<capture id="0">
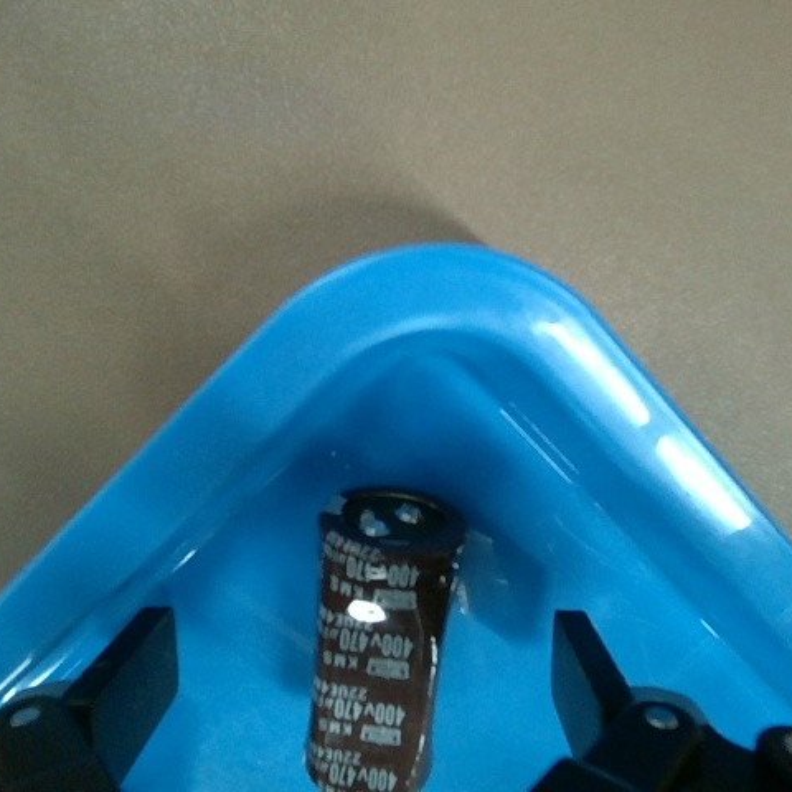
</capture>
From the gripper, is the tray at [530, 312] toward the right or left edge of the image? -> right
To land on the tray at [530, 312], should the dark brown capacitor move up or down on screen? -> up
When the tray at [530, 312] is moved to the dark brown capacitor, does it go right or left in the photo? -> left
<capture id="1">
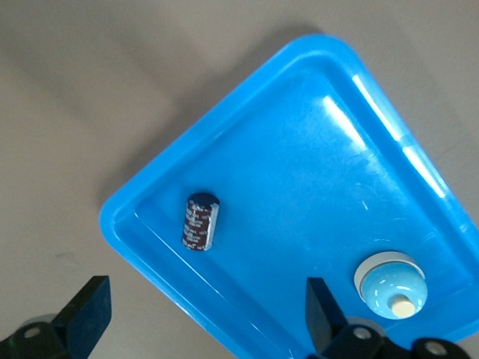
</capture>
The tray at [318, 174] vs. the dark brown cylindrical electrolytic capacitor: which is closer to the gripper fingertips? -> dark brown cylindrical electrolytic capacitor
